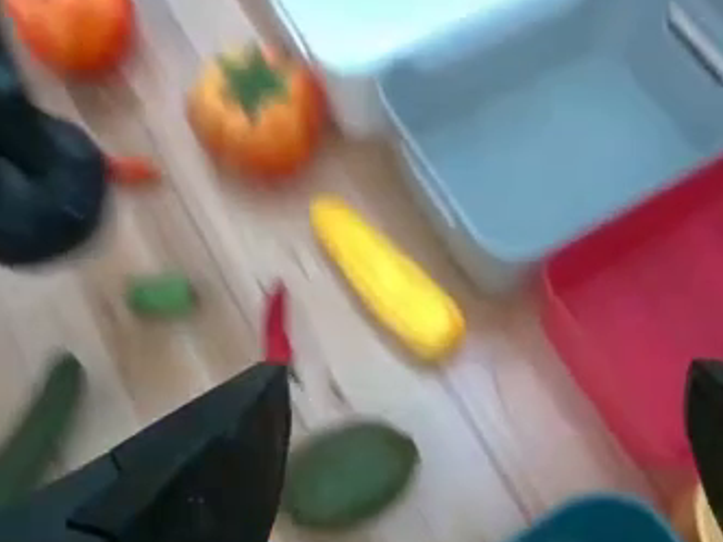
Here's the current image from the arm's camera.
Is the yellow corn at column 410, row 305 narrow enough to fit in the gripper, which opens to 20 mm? no
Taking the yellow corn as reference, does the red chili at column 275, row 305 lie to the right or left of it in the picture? left
